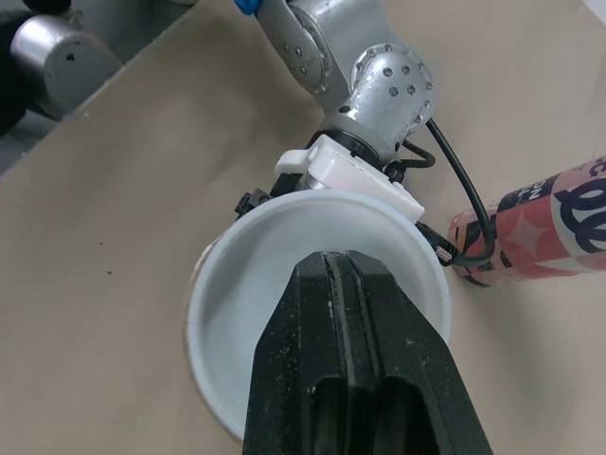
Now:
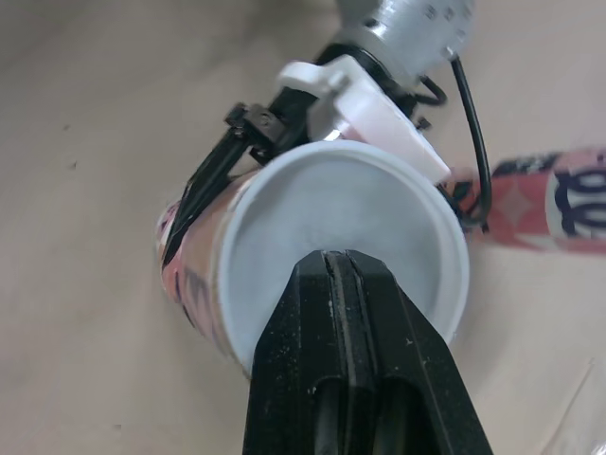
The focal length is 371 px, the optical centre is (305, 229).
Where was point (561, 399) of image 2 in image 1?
out of view
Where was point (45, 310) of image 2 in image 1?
[98, 409]
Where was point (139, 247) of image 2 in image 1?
[174, 339]
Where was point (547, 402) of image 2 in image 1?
out of view
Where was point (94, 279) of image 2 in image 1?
[138, 374]
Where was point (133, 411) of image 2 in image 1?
out of view
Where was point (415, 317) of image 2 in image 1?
on the gripper
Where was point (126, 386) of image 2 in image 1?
out of view
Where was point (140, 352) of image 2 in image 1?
[185, 439]
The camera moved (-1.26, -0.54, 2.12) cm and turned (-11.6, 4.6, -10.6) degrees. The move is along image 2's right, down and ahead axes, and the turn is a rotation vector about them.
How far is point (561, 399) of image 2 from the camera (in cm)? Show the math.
In image 1: out of view, so can't triangulate
Depth: about 36.0 cm
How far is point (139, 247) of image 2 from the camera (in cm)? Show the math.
In image 1: (174, 339)
Lens distortion: small
With the camera's turn undone = (174, 339) rotated by (11.6, -4.6, 10.6) degrees = (133, 235)
Shift in y = 235 - 247 = -12 px
Pixels from centre = 235 - 229 = 6 px
Depth = (focal length * move down - pixels from centre * move ahead) / shift = (371 * (-0.54) - 6 * 2.12) / (-12) = (-200.34 - 12.72) / (-12) = -213.06 / (-12) = 17.8 cm
